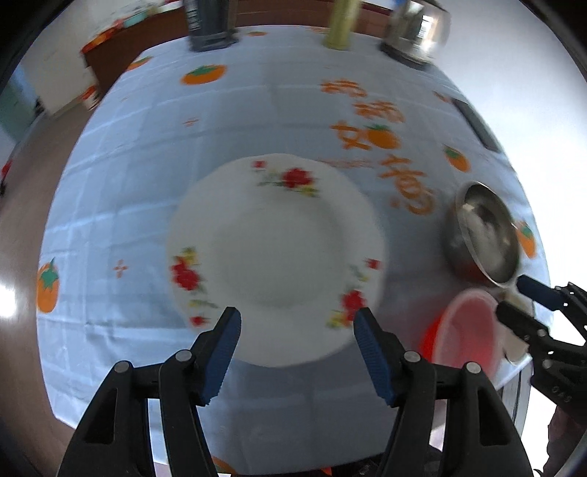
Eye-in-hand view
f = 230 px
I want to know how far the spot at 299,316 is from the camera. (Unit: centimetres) 17.9
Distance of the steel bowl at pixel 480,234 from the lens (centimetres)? 21.7
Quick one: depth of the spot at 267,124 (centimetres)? 26.2
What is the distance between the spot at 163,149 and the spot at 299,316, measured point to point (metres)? 0.269
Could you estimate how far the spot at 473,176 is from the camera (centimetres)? 27.9
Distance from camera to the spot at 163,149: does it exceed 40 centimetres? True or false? false
